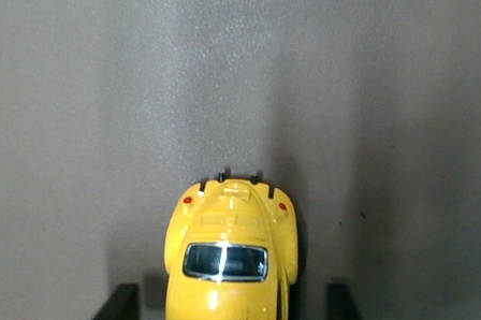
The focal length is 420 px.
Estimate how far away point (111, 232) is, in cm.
16.1
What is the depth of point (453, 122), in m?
0.147
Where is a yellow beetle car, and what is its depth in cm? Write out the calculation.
Location: (230, 240)
Endpoints: (168, 285), (289, 285)
Apparent size = 289 - 168 = 121 px
Physical size ≈ 3.9 cm
Depth = focal length · physical size / apparent size = 420 · 3.9 / 121 = 13.5 cm
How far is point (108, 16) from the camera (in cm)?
15.2
